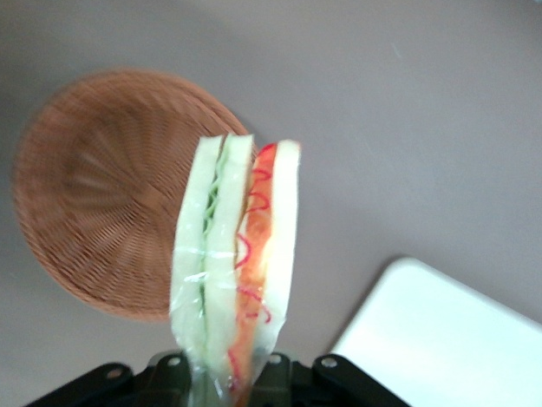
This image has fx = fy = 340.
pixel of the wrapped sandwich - (x=236, y=254)
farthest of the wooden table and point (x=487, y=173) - wooden table not visible
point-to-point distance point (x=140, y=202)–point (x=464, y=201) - 427 mm
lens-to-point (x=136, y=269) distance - 445 mm
